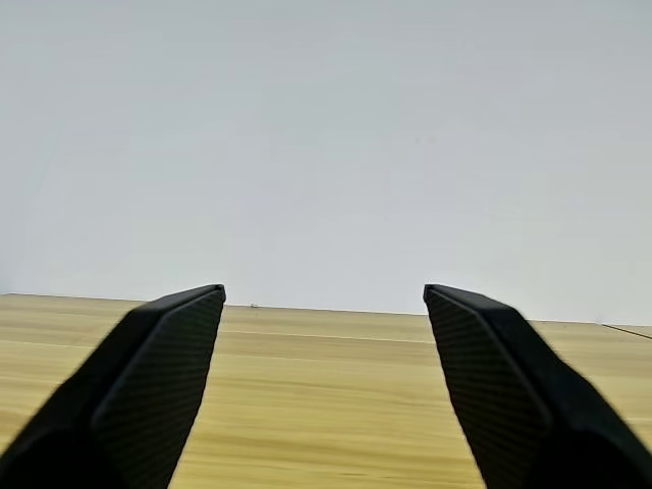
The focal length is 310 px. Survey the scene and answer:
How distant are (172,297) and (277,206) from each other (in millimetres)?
562

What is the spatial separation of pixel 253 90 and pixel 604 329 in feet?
2.729

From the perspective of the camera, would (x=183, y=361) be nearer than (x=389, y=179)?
Yes

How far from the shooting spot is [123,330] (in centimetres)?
6.5

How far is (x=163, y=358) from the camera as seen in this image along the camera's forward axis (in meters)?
0.068

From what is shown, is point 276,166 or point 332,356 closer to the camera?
point 332,356

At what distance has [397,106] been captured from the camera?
1.872 ft

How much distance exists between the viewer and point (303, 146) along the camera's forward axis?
595mm

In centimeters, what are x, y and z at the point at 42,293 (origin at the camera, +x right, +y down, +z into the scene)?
(-64.2, 7.1, 69.5)

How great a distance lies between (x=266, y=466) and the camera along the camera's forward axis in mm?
228

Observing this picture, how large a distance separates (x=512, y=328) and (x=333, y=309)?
607 mm

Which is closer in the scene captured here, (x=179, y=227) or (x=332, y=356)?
(x=332, y=356)

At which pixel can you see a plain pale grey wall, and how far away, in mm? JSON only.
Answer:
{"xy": [326, 131], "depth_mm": 587}

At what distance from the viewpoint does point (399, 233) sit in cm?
61.9

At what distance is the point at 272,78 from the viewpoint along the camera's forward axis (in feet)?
1.882

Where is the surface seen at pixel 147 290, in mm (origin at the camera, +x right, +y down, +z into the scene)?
(-387, 61, 669)

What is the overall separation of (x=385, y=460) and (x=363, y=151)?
508mm

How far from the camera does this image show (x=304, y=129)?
588mm
